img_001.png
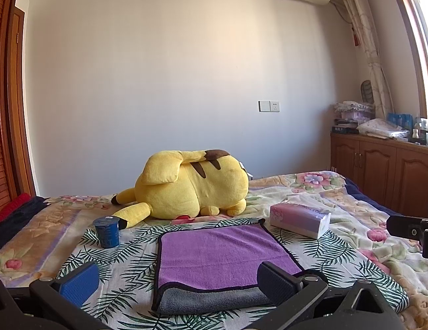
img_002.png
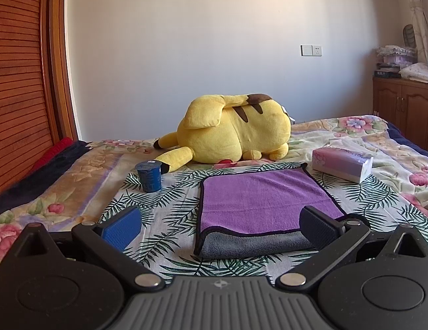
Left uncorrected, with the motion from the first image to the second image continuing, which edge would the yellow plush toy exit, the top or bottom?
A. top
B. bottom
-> A
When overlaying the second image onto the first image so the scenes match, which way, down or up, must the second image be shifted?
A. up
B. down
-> B
